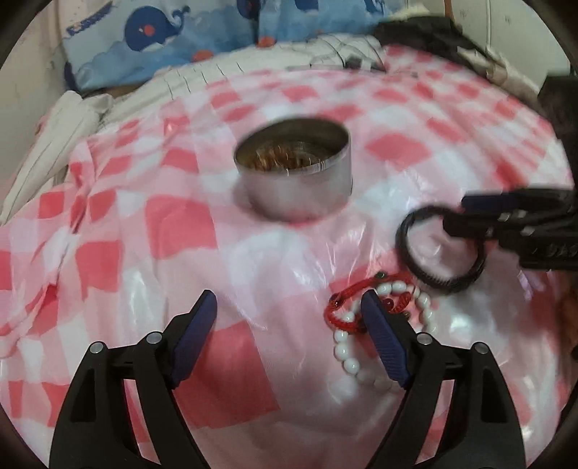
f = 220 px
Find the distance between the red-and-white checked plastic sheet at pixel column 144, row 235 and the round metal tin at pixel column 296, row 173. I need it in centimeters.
11.2
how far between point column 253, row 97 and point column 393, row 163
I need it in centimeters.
30.0
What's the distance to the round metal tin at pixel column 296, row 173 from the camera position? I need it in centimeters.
14.1
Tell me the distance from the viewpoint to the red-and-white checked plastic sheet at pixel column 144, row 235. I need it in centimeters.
13.1
